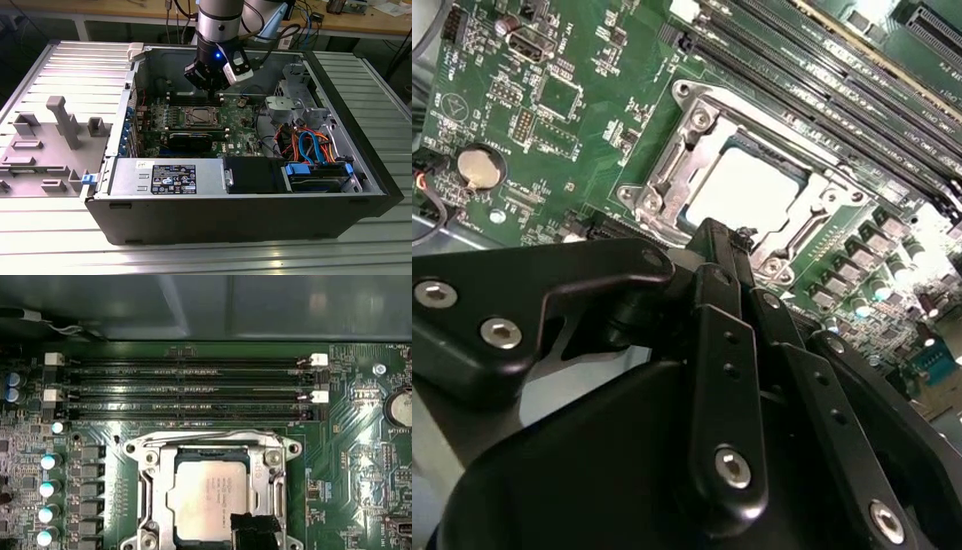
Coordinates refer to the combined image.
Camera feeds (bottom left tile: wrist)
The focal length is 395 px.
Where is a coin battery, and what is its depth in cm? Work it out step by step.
Position in the image: (404, 407)
Opposite edges: (404, 391), (404, 426)
Span in the image = 426 - 391 = 35 px
Physical span: about 2.1 cm
Distance from the camera = focal length * physical span / span in the image = 395 * 2.1 / 35 = 23.7 cm
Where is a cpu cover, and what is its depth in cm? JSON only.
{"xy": [148, 479], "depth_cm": 22.1}
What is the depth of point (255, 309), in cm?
17.6
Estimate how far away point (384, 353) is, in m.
0.236
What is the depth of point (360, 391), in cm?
23.3
